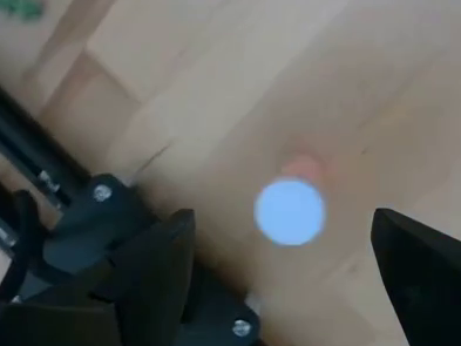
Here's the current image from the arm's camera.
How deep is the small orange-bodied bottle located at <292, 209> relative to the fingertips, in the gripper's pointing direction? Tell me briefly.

Approximately 3.6 centimeters.

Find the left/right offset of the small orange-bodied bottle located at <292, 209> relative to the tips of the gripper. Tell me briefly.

Close to 0.7 centimeters to the right.

